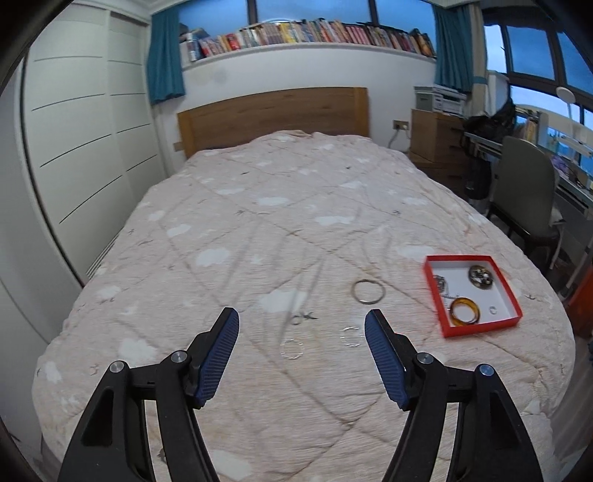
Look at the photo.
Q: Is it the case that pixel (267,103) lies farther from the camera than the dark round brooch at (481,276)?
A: yep
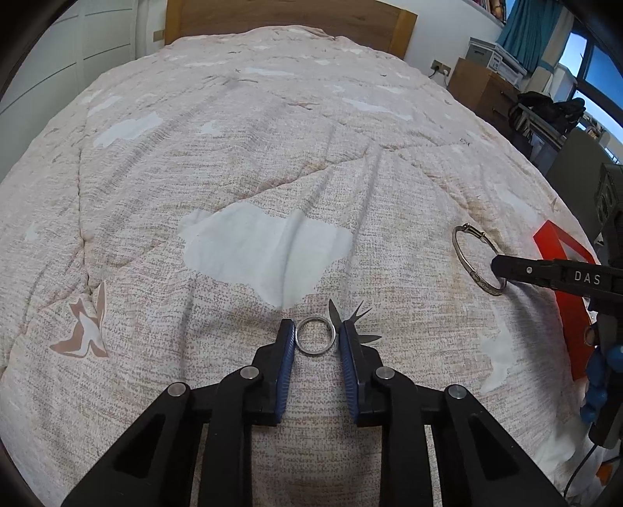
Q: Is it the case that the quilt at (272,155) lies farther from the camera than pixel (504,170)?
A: nope
